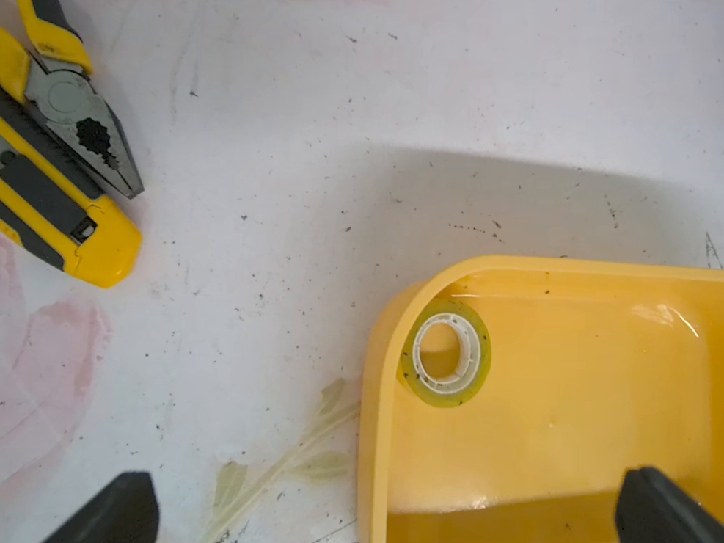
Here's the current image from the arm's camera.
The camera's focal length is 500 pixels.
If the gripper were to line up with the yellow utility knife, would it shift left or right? Left
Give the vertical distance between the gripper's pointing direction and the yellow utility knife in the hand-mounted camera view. Up 34 mm
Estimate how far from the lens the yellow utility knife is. Approximately 193 mm
